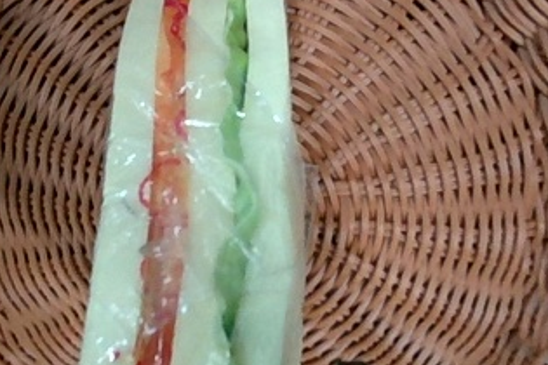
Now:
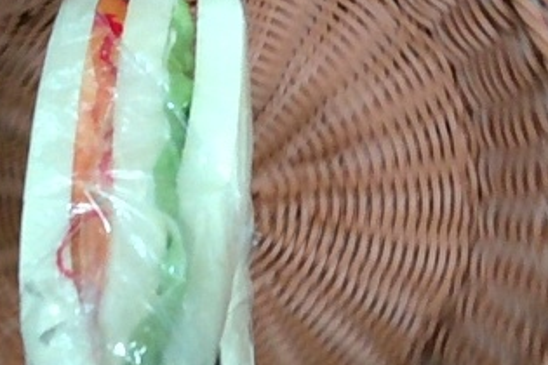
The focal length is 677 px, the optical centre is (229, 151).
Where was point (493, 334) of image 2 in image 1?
out of view
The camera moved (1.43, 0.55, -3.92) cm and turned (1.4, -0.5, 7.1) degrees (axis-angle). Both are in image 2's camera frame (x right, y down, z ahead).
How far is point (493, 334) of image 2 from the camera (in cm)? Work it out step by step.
Same point in image 1: out of view, so can't triangulate
Estimated depth ~ 26.1 cm
